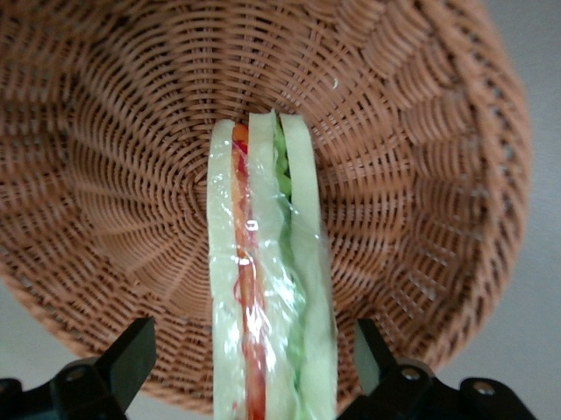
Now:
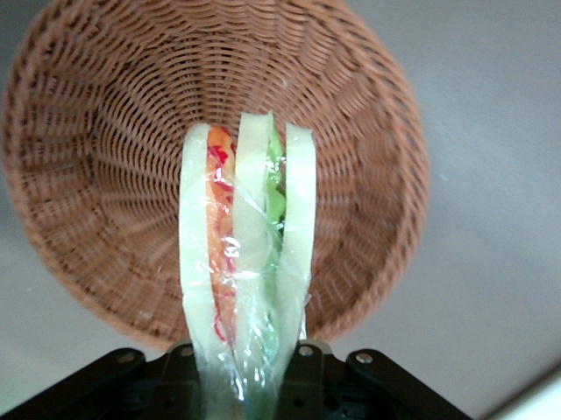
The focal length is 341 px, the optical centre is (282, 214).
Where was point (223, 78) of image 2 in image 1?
[252, 61]
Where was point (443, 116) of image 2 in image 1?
[542, 165]
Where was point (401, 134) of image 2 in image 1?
[495, 193]
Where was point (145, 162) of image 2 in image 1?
[133, 153]
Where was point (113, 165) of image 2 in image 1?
[92, 149]
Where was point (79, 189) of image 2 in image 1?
[46, 172]
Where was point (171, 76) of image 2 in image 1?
[181, 46]
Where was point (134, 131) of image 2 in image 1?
[123, 111]
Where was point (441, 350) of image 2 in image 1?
out of view
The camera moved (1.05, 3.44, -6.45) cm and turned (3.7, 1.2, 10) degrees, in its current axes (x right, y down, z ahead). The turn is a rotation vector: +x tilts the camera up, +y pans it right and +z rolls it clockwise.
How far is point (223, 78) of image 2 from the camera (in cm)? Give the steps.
Same point in image 1: (252, 61)
Lens distortion: small
Corrected for the turn = (252, 61) rotated by (-3.7, -1.2, -10) degrees = (222, 94)
Disparity in y = 94 - 78 = 16 px
Pixels from centre = 94 - 214 = -120 px
Depth = (focal length · move down - pixels from centre · move ahead) / disparity = (341 · 3.44 - (-120) · (-6.45)) / 16 = (1173.04 - 774) / 16 = 399.04 / 16 = 24.9 cm
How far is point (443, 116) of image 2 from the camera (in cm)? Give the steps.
Same point in image 1: (542, 165)
Lens distortion: small
Corrected for the turn = (542, 165) rotated by (-3.7, -1.2, -10) degrees = (518, 145)
Disparity in x = 518 - 443 = 75 px
Pixels from centre = 518 - 282 = 236 px
Depth = (focal length · move right - pixels from centre · move ahead) / disparity = (341 · 1.05 - 236 · (-6.45)) / 75 = (358.05 - (-1522.2)) / 75 = 1880.25 / 75 = 25.1 cm
